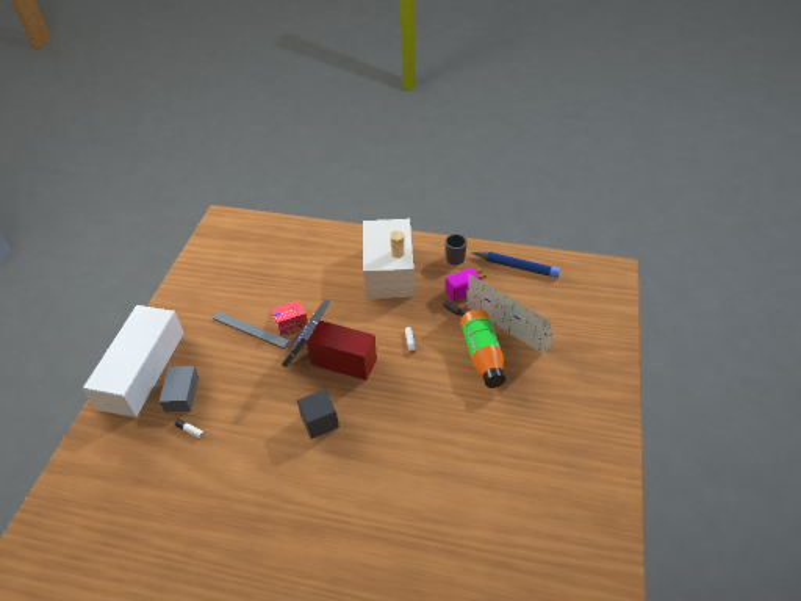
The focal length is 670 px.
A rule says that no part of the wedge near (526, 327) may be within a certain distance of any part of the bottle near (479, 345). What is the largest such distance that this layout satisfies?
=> ~0.010 m
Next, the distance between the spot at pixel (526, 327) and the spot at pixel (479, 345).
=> ~0.081 m
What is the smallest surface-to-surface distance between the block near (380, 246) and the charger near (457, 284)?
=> ~0.050 m
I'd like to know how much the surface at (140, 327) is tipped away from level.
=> ~0°
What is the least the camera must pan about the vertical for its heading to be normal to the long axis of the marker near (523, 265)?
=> ~21°
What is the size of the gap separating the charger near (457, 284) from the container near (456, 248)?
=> ~0.038 m
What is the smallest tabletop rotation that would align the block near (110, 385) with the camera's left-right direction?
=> ~77°
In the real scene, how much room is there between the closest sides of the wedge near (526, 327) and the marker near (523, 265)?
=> ~0.079 m
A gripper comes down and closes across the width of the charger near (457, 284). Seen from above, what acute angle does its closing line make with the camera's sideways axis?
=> ~64°
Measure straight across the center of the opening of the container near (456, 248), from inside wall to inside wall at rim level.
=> ~0.030 m
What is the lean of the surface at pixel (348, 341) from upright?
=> ~89°
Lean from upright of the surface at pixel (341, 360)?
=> ~0°
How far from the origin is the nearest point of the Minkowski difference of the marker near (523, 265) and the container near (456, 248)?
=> ~0.011 m
